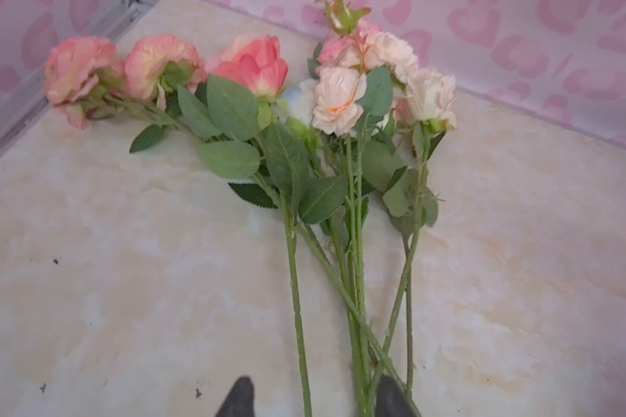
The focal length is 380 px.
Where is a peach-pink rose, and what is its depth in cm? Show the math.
Location: (81, 57)
Opposite edges: (47, 98), (99, 38)
Span in the image = √((99 - 47)² + (98 - 38)²) = 79 px
Actual span ≈ 6.6 cm
Depth = focal length · actual span / span in the image = 380 · 6.6 / 79 = 31.7 cm
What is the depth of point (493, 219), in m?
0.397
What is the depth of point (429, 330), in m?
0.314
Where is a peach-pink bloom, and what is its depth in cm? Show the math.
Location: (155, 50)
Opposite edges: (124, 77), (197, 51)
Span in the image = √((197 - 124)² + (77 - 51)²) = 77 px
Actual span ≈ 6.9 cm
Depth = focal length · actual span / span in the image = 380 · 6.9 / 77 = 34.1 cm
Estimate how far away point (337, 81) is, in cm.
34.3
